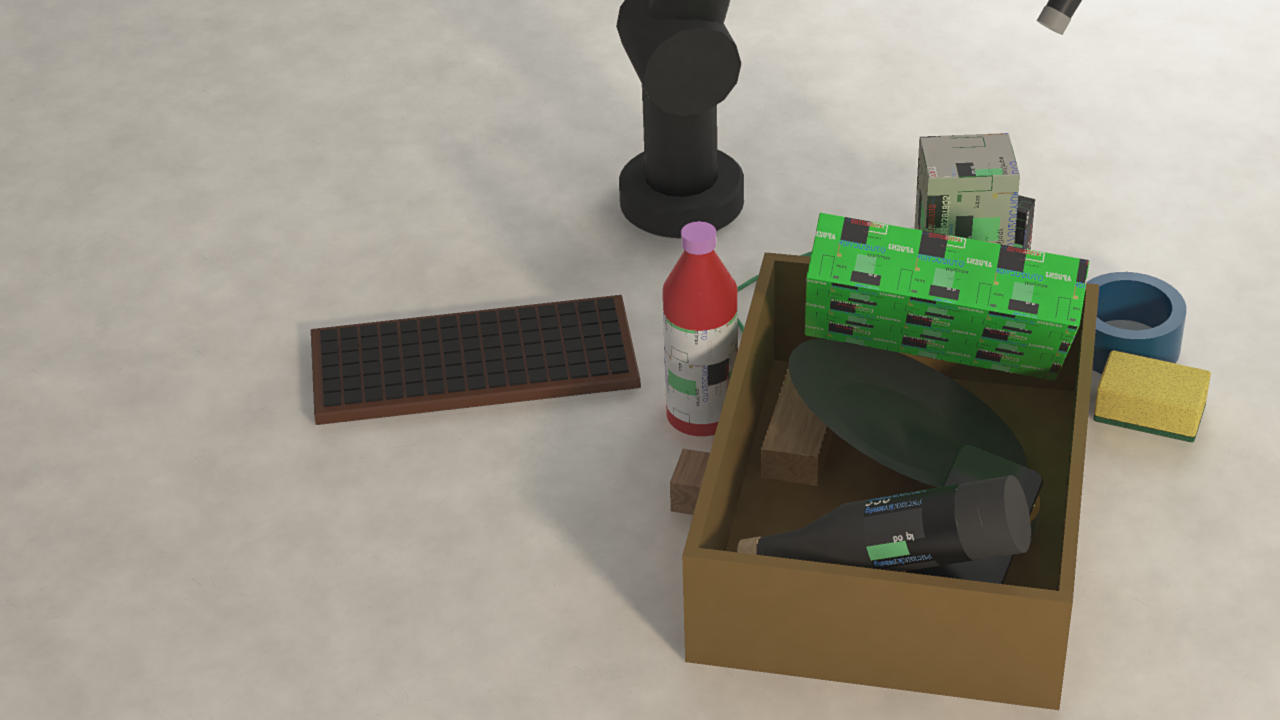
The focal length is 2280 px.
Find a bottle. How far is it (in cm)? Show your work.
Location: (912, 529)
Endpoints: (766, 555), (1028, 512)
Apparent size = sqrt((1028 - 766)^2 + (555 - 512)^2) = 266 px
Real size ≈ 21.2 cm
Depth = focal length * real size / apparent size = 2280 * 21.2 / 266 = 181.7 cm
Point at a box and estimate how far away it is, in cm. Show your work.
Location: (943, 296)
Endpoints: (807, 273), (1079, 321)
Apparent size = sqrt((1079 - 807)^2 + (321 - 273)^2) = 276 px
Real size ≈ 22.3 cm
Depth = focal length * real size / apparent size = 2280 * 22.3 / 276 = 184.2 cm
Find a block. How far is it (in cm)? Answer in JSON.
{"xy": [794, 440], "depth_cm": 199.9}
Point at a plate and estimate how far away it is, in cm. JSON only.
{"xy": [897, 408], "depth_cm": 199.6}
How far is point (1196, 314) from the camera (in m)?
2.177
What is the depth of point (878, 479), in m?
2.007
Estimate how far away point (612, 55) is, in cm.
257.2
